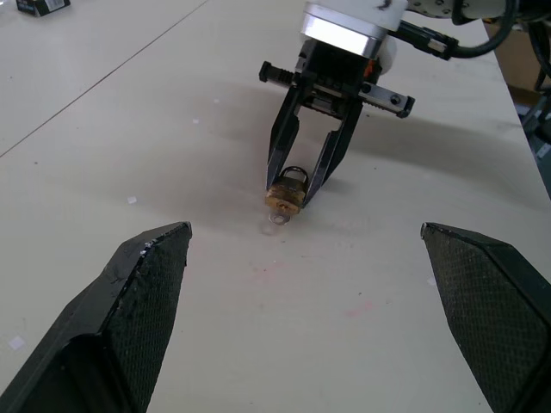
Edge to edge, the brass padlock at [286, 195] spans 2.3 centimetres.
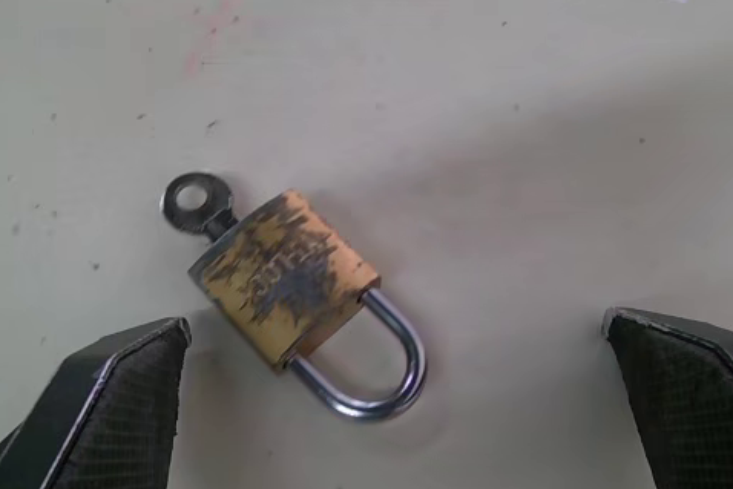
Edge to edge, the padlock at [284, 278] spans 2.2 centimetres.
